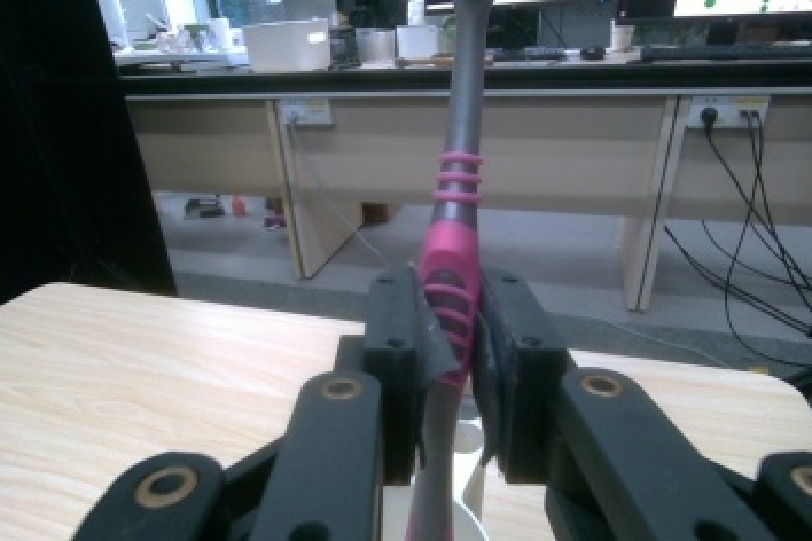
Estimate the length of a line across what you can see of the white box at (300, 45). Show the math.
Actual size ≈ 24.8 cm
Endpoints: (249, 49), (329, 43)
Size in pixels = sqrt((329 - 249)^2 + (49 - 43)^2) = 80 px
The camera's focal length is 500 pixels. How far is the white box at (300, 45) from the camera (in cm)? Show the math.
Depth = focal length * actual size / size in pixels = 500 * 24.8 / 80 = 155.0 cm
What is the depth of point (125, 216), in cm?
140.0
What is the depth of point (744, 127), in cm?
124.4
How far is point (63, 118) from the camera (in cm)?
127.0
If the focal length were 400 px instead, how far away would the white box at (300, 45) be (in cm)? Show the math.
Depth = focal length * actual size / size in pixels = 400 * 24.8 / 80 = 124.0 cm
